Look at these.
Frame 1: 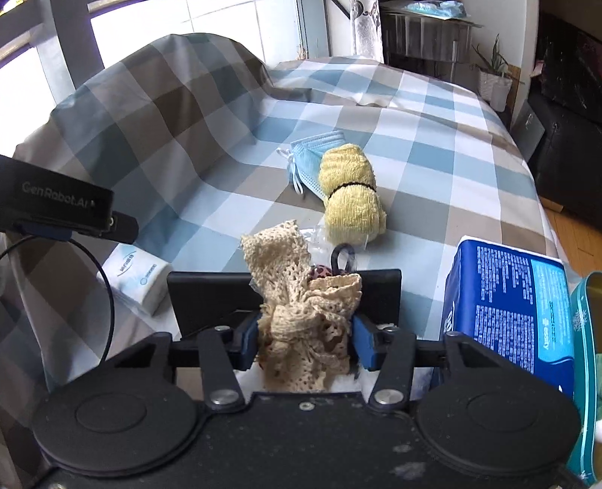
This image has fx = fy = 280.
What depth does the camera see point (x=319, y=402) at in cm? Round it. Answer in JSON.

{"value_cm": 6}

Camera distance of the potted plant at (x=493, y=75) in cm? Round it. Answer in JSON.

{"value_cm": 70}

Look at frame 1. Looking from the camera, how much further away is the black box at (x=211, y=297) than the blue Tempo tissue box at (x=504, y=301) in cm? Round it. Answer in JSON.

{"value_cm": 4}

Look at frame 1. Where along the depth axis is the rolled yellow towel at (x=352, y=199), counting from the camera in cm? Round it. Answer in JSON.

{"value_cm": 23}

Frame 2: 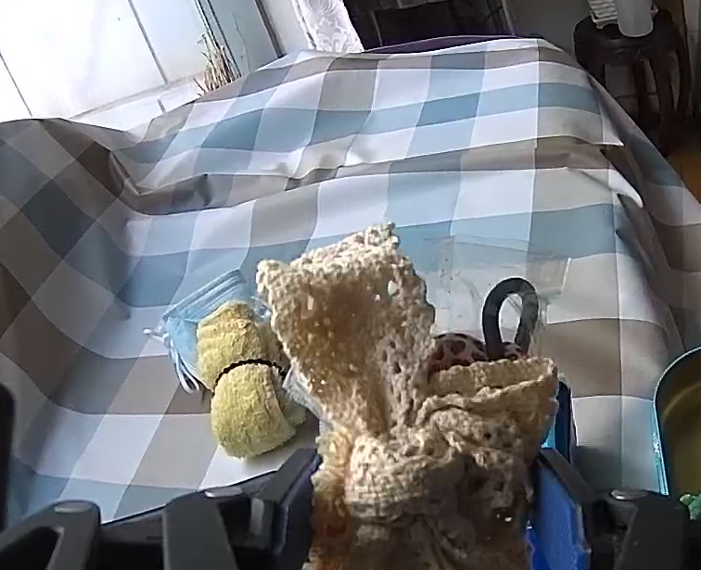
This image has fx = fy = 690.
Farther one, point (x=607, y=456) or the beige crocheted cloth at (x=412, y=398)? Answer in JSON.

{"value": "point (x=607, y=456)"}

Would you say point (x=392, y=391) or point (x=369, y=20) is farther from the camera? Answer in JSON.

{"value": "point (x=369, y=20)"}

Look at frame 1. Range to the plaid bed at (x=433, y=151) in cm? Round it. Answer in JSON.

{"value_cm": 34}

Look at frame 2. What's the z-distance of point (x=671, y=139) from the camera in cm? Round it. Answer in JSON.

{"value_cm": 118}

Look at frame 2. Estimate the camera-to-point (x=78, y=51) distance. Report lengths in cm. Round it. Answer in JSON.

{"value_cm": 153}

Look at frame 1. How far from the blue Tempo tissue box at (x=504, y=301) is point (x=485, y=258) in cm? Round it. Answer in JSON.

{"value_cm": 3}

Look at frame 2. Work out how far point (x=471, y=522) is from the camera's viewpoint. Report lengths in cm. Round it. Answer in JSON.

{"value_cm": 11}

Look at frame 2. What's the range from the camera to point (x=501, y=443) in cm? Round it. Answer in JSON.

{"value_cm": 12}

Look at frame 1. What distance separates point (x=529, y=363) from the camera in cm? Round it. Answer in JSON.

{"value_cm": 11}

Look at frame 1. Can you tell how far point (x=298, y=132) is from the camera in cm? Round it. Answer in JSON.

{"value_cm": 41}

